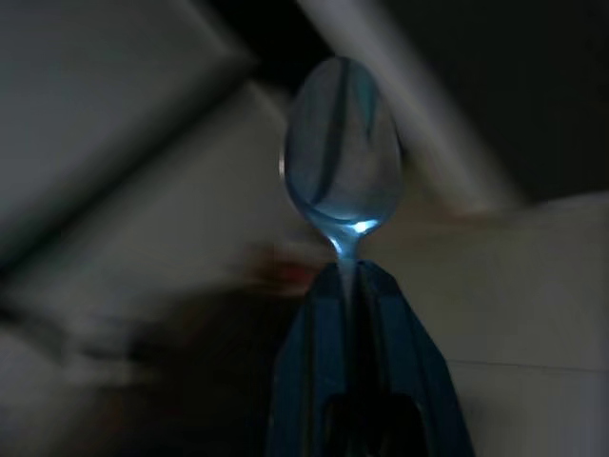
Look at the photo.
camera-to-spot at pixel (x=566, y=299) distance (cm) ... 89.0
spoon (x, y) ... (x=340, y=162)
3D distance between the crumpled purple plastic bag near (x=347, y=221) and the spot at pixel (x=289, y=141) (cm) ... Not in frame
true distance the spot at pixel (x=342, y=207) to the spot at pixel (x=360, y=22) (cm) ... 102.5
